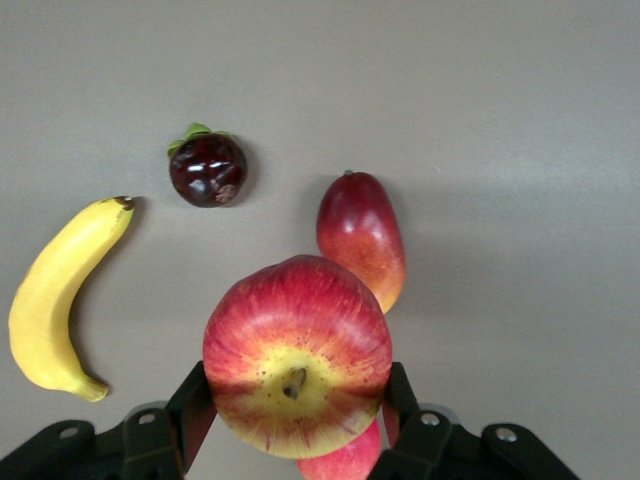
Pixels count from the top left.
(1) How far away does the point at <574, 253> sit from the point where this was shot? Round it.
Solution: 35 cm
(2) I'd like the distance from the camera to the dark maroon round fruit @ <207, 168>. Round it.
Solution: 29 cm
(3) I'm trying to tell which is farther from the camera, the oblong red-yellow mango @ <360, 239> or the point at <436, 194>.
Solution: the point at <436, 194>
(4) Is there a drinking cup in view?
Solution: No, there isn't one.
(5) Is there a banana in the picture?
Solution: Yes, a yellow banana is lying on the left side.
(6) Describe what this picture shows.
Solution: A black gripper is at an apple above a plain gray surface, with a banana, a dark round fruit with green leaves, a red-and-yellow mango and another partly hidden reddish fruit nearby.
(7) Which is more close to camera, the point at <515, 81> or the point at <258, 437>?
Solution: the point at <258, 437>
